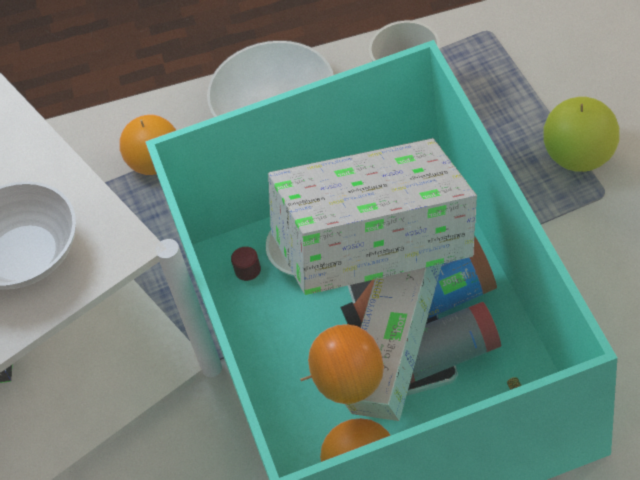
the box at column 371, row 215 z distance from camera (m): 1.2
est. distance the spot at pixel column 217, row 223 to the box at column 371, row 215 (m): 0.3
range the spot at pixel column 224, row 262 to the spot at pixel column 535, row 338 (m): 0.3
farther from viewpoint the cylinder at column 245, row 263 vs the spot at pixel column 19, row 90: spot at pixel column 19, row 90
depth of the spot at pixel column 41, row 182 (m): 1.3
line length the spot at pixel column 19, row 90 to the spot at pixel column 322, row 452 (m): 1.6
